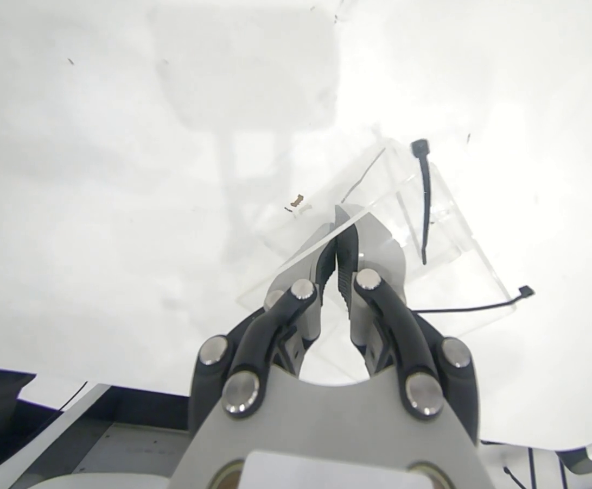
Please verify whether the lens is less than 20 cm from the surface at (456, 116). Yes
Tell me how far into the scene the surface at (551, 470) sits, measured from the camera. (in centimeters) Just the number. 201.8
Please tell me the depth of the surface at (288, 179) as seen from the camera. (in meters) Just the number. 0.118
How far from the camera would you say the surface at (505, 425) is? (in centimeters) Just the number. 26.5
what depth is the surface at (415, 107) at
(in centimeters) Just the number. 9.3
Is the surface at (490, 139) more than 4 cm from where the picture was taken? Yes
